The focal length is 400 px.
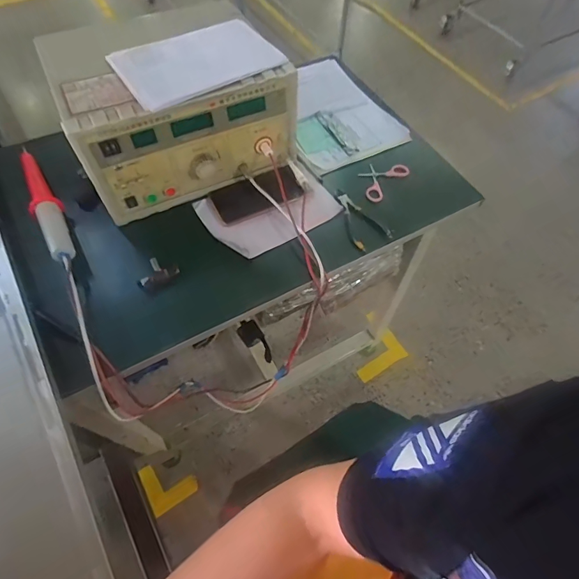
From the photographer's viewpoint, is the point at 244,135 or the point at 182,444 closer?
the point at 244,135

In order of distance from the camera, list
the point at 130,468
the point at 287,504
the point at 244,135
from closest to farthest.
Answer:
the point at 287,504 → the point at 244,135 → the point at 130,468

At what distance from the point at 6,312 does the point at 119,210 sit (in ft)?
0.671

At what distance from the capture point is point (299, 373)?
1.177 meters

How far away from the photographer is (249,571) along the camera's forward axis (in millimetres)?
311

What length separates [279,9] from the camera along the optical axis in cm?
242.8

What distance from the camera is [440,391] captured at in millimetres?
1330

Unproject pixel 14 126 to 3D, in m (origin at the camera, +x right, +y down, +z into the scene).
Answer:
(-1.404, -0.836, 2.092)

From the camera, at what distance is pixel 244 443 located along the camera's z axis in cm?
121.9

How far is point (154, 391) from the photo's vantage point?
123.0cm

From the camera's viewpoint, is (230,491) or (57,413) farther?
(230,491)

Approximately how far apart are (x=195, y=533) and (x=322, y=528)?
0.967 m

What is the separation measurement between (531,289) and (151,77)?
165.3 centimetres

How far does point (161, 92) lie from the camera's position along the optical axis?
529 mm

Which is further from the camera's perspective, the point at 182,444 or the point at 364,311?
the point at 364,311

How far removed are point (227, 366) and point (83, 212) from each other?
781 mm

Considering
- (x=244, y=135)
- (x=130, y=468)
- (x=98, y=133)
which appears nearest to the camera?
(x=98, y=133)

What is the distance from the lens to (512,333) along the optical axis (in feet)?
4.759

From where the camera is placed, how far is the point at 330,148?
2.458 feet

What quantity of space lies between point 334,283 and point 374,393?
0.717m

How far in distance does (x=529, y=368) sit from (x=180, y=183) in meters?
1.335

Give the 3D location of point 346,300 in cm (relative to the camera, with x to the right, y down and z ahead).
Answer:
(11.5, 2.3, 79.4)

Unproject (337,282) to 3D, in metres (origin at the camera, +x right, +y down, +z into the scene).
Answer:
(0.091, -0.014, 0.747)
